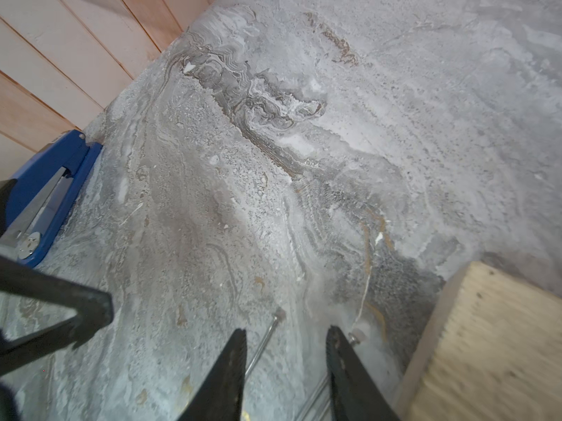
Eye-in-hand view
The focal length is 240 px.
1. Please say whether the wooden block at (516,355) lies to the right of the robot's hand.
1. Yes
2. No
1. Yes
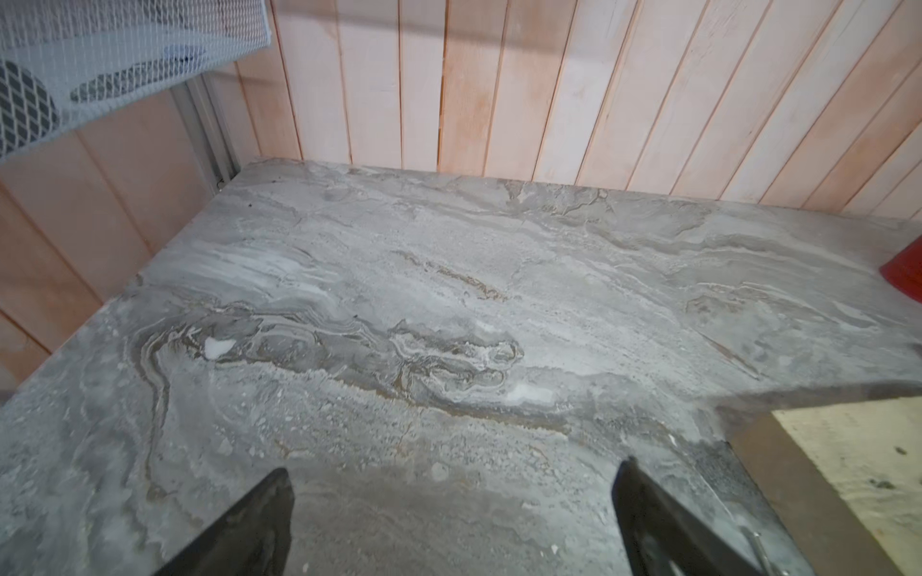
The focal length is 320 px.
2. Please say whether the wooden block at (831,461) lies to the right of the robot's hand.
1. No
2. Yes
2. Yes
